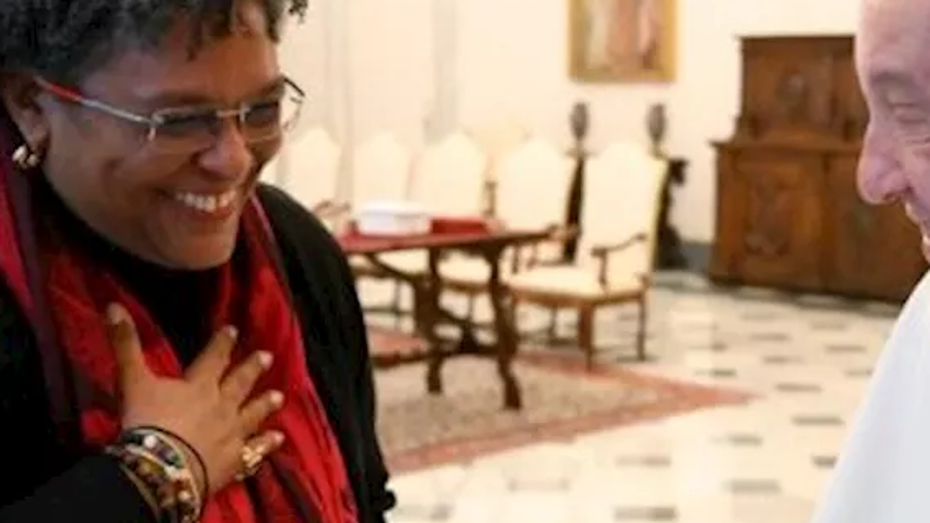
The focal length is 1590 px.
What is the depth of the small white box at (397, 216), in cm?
678.1
